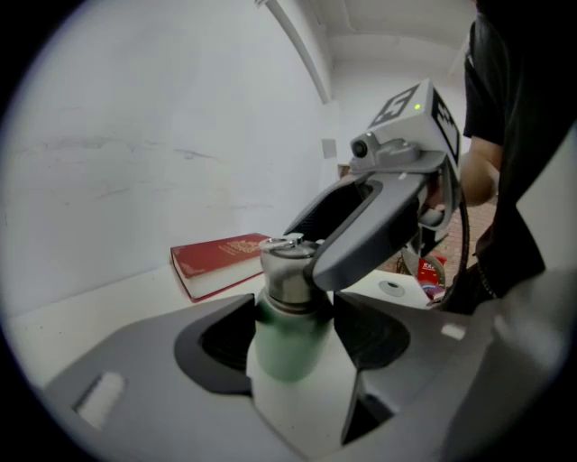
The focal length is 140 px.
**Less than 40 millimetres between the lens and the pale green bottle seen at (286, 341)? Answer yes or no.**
no

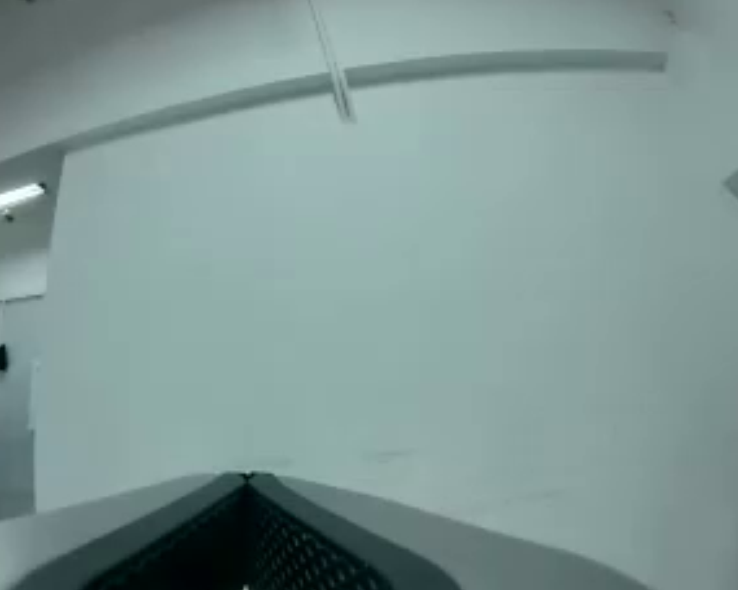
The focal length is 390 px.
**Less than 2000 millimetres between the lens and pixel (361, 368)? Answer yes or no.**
yes

